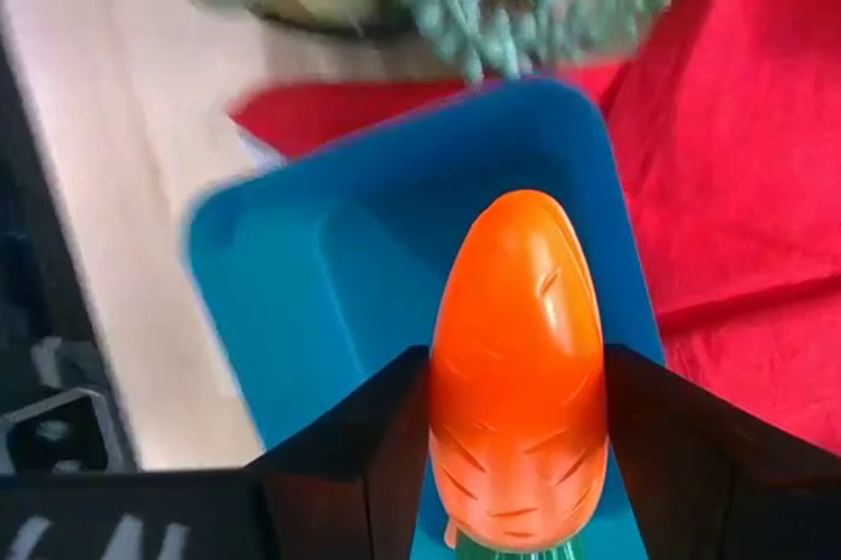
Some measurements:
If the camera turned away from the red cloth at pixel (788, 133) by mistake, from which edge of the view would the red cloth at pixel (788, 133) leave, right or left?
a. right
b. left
a.
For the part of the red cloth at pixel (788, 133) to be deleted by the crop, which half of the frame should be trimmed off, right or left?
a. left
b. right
b.
